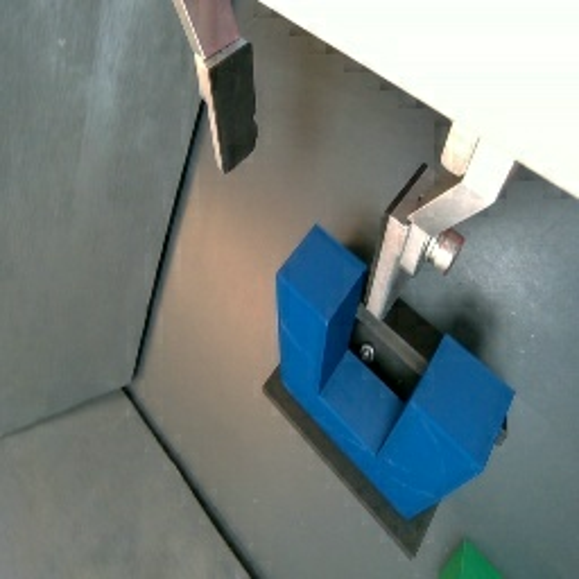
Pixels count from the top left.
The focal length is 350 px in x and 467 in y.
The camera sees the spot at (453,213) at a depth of 10.0 cm.
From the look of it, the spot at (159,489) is 34.7 cm from the camera.
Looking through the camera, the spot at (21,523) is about 34.2 cm away.
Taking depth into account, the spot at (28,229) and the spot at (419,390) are 32.8 cm apart.
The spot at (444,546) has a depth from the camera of 22.9 cm.
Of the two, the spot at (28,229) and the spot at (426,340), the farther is the spot at (28,229).
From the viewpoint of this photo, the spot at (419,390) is 13.8 cm away.
